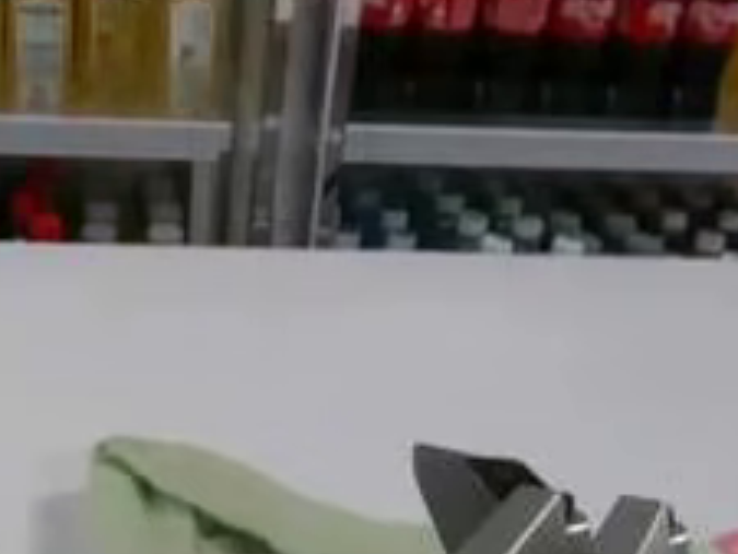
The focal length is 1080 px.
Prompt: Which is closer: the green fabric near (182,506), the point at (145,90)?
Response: The green fabric near (182,506).

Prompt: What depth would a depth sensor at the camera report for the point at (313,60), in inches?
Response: About 37.3 inches.

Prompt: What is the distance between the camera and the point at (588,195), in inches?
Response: About 57.6 inches.

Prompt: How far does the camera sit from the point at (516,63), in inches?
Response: About 45.3 inches.

